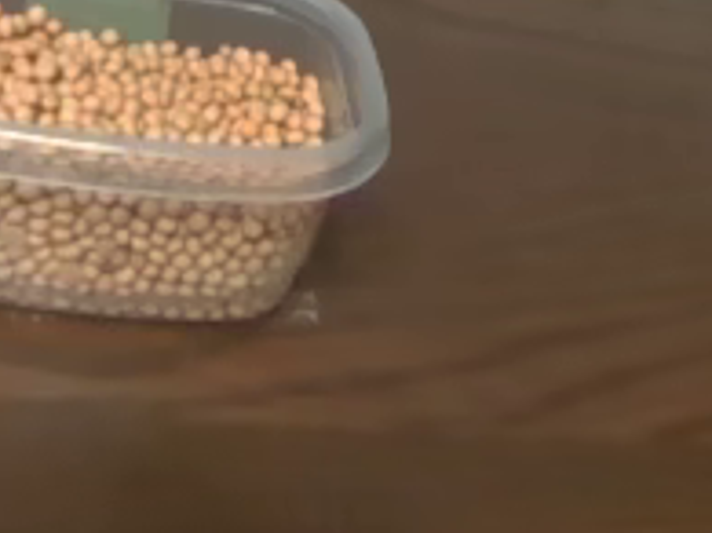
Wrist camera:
**Can you measure the tub @ 107,151 to point 188,224 in cm? A rough figure will do.**
3

**how far away is the tub @ 107,151 from the camera in this shot
(Unit: cm) A rough figure will do.**
29

**Tell me how far into the scene point 480,374 sits, measured from the camera. (Unit: cm) A rough figure will do.**
38

